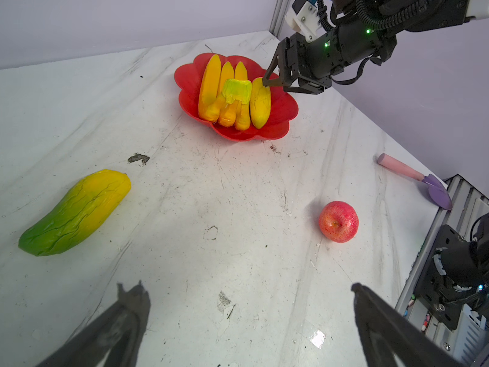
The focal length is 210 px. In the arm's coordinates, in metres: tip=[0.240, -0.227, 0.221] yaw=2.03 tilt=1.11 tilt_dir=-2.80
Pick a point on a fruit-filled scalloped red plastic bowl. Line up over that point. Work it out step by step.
Fruit-filled scalloped red plastic bowl: pixel (189, 73)
Where the gripper would land: (211, 327)
Offset right in the picture ≈ -0.093 m
Offset up in the picture ≈ 0.400 m
Picture right, in the arm's axes = (cos(yaw), sin(yaw)) = (cos(2.03), sin(2.03)) = (-0.443, 0.896)
Picture up, in the arm's axes = (-sin(yaw), cos(yaw)) = (-0.896, -0.443)
Move = offset right × picture right + offset up × picture up = -0.093 × (-0.443, 0.896) + 0.400 × (-0.896, -0.443) = (-0.317, -0.261) m
Goal = tip + move = (0.240, -0.227) + (-0.317, -0.261) = (-0.077, -0.488) m
Distance to move = √((-0.317)² + (-0.261)²) = 0.411 m
Lined up before moving (within 0.02 m)? 0.411 ≥ 0.02, so no
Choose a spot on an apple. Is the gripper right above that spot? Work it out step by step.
Apple: pixel (338, 217)
Where the gripper would land: (211, 327)
Offset right in the picture ≈ 0.179 m
Offset up in the picture ≈ 0.134 m
Picture right, in the arm's axes = (cos(yaw), sin(yaw)) = (cos(2.03), sin(2.03)) = (-0.443, 0.896)
Picture up, in the arm's axes = (-sin(yaw), cos(yaw)) = (-0.896, -0.443)
Move = offset right × picture right + offset up × picture up = 0.179 × (-0.443, 0.896) + 0.134 × (-0.896, -0.443) = (-0.199, 0.101) m
Goal = tip + move = (0.240, -0.227) + (-0.199, 0.101) = (0.041, -0.126) m
Distance to move = √((-0.199)² + 0.101²) = 0.223 m
Lined up (within 0.02 m)? 0.223 ≥ 0.02, so no
